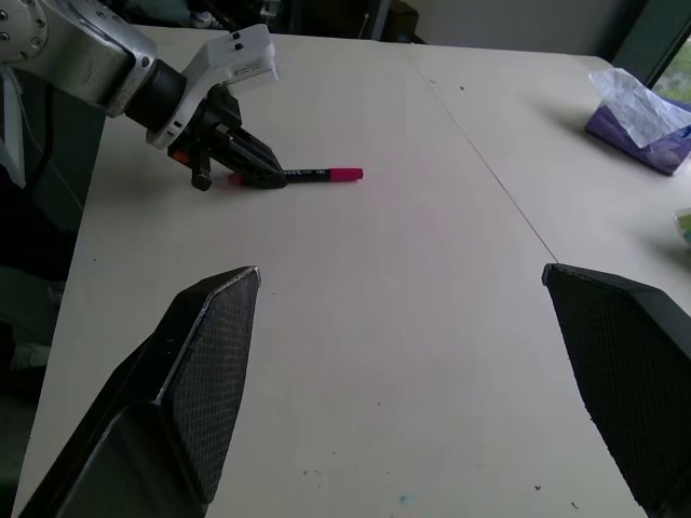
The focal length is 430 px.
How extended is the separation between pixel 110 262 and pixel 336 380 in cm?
18.5

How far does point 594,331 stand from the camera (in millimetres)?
81

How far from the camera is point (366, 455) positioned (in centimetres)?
24.3

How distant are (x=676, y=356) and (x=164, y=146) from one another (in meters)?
0.341

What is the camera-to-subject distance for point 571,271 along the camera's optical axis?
93mm

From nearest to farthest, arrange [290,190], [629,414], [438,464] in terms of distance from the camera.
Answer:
1. [629,414]
2. [438,464]
3. [290,190]

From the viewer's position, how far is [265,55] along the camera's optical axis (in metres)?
0.314

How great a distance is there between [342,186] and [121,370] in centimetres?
36.5

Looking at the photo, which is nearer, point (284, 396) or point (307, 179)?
point (284, 396)

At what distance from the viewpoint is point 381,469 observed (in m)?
0.239

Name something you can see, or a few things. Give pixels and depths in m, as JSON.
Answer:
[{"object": "marker", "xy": [319, 174], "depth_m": 0.409}]

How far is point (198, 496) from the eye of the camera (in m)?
0.066

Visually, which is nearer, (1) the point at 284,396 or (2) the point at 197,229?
(1) the point at 284,396

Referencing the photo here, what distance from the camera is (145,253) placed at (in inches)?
12.50

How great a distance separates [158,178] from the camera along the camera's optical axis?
37.7 centimetres

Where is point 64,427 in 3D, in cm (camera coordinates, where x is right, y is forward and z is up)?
(-15.1, 22.6, -9.4)

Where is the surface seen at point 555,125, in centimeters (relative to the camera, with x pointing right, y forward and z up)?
(31.0, 60.6, 18.8)

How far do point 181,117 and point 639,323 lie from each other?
0.319 metres
